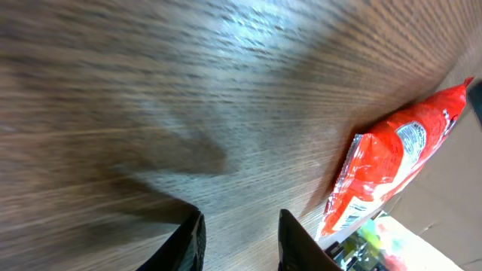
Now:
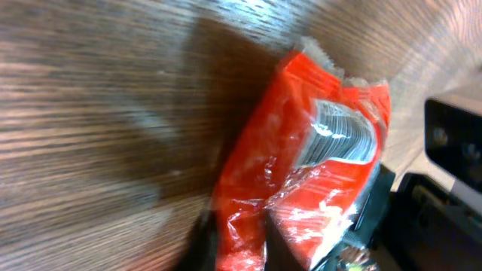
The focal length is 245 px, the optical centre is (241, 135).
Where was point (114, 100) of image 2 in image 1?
[282, 157]
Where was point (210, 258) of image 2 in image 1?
on the gripper
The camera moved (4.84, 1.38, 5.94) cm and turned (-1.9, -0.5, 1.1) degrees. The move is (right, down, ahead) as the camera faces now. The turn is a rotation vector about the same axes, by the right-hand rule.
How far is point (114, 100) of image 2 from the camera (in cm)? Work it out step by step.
Same point in image 1: (282, 157)
Lens distortion: small
Corrected for the turn = (282, 157) rotated by (1.9, 0.5, -1.1) degrees = (284, 148)
Parallax in x = 284 - 114 = 170 px
Pixels from centre = 284 - 241 = 43 px
Depth = (focal length * move right - pixels from centre * move ahead) / parallax = (245 * 4.84 - 43 * 5.94) / 170 = (1185.8 - 255.42) / 170 = 930.38 / 170 = 5.5 cm
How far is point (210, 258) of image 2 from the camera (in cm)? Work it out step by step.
Same point in image 1: it moves with the camera, so can't triangulate
Estimated depth ~ 6.1 cm
